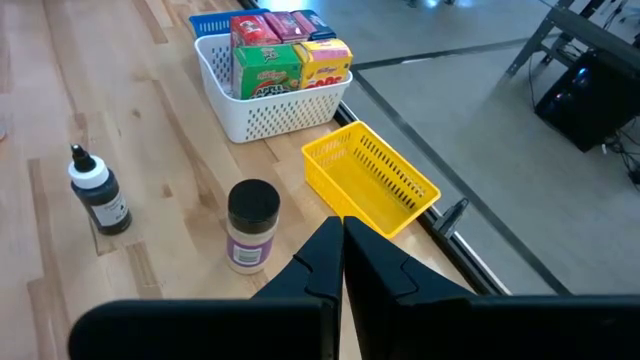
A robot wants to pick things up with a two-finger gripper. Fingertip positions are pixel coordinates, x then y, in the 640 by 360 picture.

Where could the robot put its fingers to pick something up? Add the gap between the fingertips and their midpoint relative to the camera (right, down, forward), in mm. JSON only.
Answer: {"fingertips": [[341, 237], [364, 210]], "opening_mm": 52, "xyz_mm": [42, 52, 388]}

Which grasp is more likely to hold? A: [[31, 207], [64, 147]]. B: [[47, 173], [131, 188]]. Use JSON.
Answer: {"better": "B", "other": "misses"}

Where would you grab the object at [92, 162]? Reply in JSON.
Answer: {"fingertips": [[59, 191], [124, 168]]}

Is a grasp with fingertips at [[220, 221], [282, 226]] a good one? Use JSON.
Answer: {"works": true}

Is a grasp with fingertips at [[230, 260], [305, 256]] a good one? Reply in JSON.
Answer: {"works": false, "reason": "misses"}

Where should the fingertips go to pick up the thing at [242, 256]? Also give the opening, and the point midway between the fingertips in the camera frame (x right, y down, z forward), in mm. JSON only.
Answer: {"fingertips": [[216, 215], [287, 221]], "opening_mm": 65, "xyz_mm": [-60, 36, 302]}

